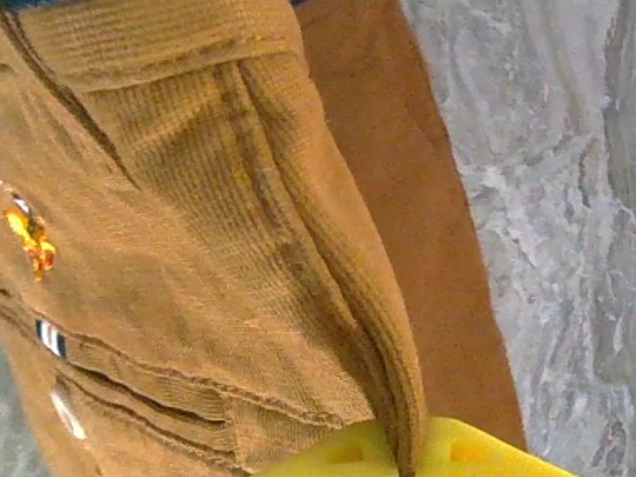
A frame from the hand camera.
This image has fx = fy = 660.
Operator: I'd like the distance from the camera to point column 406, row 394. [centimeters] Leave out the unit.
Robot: 8.1
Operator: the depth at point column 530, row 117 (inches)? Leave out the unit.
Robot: 17.0
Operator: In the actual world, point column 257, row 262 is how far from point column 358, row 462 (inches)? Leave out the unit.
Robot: 1.1
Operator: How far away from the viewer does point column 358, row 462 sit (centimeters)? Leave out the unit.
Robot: 7.9
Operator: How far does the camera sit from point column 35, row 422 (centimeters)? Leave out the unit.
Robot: 25.9
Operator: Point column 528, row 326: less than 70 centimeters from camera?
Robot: yes
